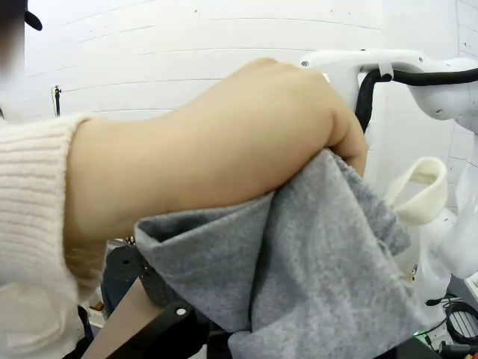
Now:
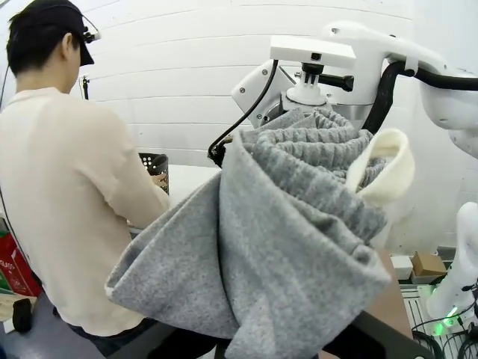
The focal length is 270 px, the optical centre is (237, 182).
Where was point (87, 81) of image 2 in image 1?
[59, 91]
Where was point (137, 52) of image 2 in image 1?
[110, 65]
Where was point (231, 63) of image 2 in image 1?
[198, 77]
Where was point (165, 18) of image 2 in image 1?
[137, 32]
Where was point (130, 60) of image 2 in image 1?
[103, 73]
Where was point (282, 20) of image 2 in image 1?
[249, 34]
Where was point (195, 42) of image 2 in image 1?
[163, 56]
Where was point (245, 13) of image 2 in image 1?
[212, 27]
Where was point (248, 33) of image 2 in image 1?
[214, 47]
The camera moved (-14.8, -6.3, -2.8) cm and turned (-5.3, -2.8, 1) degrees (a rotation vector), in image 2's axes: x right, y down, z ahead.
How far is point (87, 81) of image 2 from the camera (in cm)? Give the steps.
Match in image 1: (59, 91)
Lens distortion: too large to triangulate
Depth by eye ≈ 142.3 cm
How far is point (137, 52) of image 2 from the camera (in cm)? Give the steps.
Match in image 1: (110, 65)
Lens distortion: too large to triangulate
Depth by eye ≈ 161.7 cm
